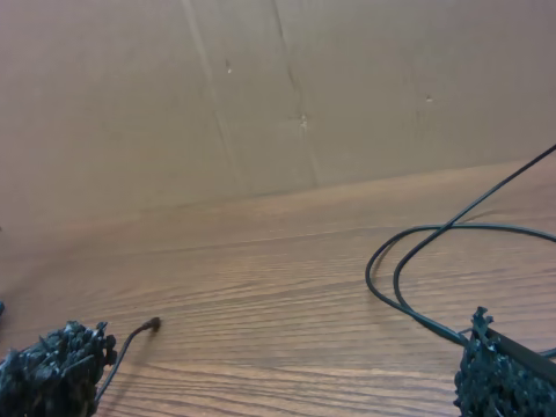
Q: What is the distance between the camera and the cardboard wall at x=289, y=94 (centimeters)? Just the number.
A: 59.8
Q: Between pixel x=538, y=131 and the table at x=278, y=377, which is at greater depth?
A: pixel x=538, y=131
Q: How far from the camera would you say pixel x=300, y=55 is (centimeters)? Just the number.
A: 56.5
Q: So is pixel x=39, y=253 further from the camera than 30 centimetres, would you say? Reply YES or NO.
A: YES
Q: If I'm looking through this camera, how far away is pixel x=173, y=323 (centimeters)? Just the number.
A: 42.1
